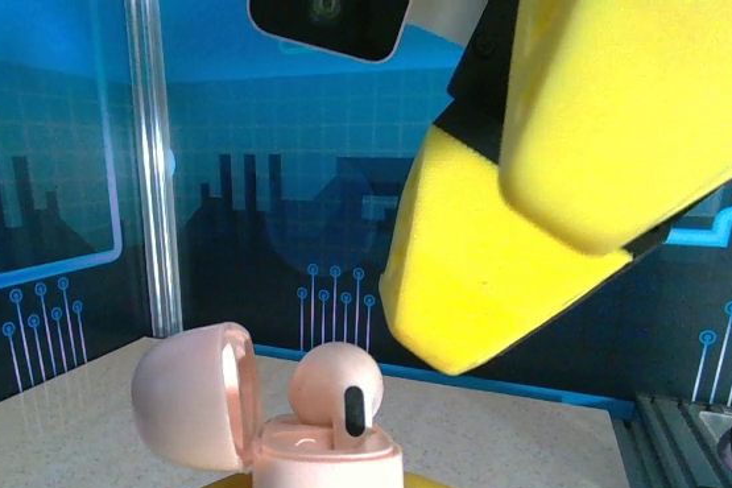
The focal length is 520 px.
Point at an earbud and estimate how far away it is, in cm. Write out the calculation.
Location: (335, 392)
Opposite edges: (317, 425), (360, 349)
Span in the image = sqrt((360 - 317)**2 + (425 - 349)**2) = 87 px
Physical span ~ 1.4 cm
Depth = focal length * physical span / span in the image = 520 * 1.4 / 87 = 8.4 cm
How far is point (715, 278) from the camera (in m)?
0.591
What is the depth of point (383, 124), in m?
0.693
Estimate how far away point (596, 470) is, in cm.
49.7
